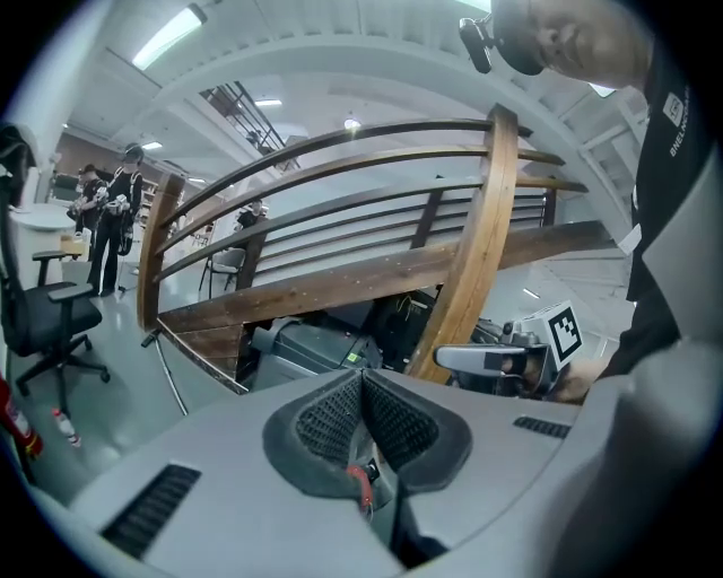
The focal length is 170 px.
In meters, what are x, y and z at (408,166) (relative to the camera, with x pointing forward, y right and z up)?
(2.274, 0.728, 1.856)

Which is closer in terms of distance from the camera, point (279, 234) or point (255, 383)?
point (255, 383)

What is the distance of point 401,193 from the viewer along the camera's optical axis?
0.713 meters

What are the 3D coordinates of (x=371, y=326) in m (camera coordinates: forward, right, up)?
(1.423, 0.083, -0.348)

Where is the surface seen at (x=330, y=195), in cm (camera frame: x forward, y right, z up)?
(230.5, -45.1, 132.4)

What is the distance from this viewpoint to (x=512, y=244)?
0.776 m

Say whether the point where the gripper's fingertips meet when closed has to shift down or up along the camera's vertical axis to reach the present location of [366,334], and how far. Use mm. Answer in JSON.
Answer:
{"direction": "down", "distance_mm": 271}

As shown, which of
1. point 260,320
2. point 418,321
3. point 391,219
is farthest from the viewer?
point 391,219

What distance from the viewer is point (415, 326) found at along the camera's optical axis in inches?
50.85

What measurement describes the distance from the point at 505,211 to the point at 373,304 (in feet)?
3.860

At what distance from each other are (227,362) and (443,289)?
1428 millimetres

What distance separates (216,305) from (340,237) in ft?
5.373

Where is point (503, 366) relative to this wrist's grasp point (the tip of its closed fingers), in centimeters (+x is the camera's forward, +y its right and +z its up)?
(3.9, 15.2, -3.7)

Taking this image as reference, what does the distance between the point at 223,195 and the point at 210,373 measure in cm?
469.6

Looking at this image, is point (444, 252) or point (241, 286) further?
point (241, 286)

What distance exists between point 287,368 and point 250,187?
4.708 metres

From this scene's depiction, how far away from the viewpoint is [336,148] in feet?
9.449

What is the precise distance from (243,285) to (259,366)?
1.852 meters

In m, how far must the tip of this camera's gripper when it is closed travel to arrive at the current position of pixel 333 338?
0.844

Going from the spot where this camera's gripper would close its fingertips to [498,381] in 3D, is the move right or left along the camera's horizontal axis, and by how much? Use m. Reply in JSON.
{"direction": "right", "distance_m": 0.155}

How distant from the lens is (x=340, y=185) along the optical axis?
2319 millimetres

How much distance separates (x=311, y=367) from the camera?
716mm

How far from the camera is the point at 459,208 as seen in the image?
2.158 meters

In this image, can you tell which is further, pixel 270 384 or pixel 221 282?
pixel 221 282

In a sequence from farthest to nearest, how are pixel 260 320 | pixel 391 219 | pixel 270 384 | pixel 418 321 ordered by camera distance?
pixel 391 219 → pixel 418 321 → pixel 260 320 → pixel 270 384

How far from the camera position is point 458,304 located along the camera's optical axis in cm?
66.6

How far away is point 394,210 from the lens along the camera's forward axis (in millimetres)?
2147
